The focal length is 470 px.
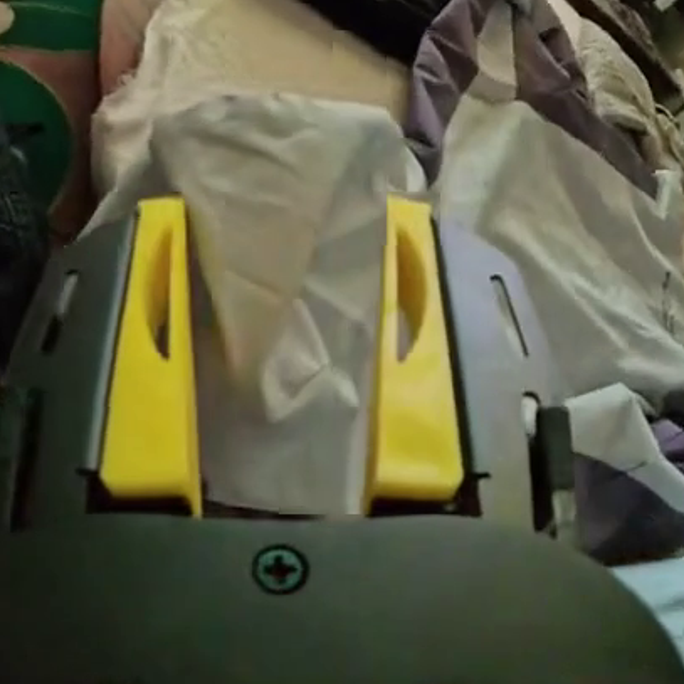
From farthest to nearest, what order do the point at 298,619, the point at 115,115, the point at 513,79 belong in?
the point at 513,79 → the point at 115,115 → the point at 298,619

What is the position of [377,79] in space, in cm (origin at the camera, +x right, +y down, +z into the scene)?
(4.4, -27.5, 45.1)

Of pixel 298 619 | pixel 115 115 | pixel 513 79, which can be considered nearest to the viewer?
pixel 298 619

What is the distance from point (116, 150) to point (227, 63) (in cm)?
14.7

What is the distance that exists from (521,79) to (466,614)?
62.3 cm

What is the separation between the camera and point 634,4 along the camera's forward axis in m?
1.12

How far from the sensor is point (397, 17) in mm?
440

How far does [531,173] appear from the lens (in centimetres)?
49.6

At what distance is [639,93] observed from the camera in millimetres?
752

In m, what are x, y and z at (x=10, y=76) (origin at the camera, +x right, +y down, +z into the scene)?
(-0.317, -0.234, 0.326)

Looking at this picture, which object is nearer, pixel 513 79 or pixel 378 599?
pixel 378 599

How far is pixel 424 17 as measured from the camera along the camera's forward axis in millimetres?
451

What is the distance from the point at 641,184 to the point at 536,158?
0.29 m

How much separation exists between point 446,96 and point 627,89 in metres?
0.55

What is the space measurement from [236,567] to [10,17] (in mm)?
550

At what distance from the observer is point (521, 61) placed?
20.50 inches

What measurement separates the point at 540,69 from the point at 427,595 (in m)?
0.65

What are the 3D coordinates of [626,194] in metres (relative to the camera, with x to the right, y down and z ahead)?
(0.423, -0.188, 0.608)

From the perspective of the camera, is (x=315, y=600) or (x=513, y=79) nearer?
(x=315, y=600)

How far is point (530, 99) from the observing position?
1.694 ft

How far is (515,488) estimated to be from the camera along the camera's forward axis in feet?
0.24

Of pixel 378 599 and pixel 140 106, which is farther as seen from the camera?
pixel 140 106

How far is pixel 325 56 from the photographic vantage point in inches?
16.57
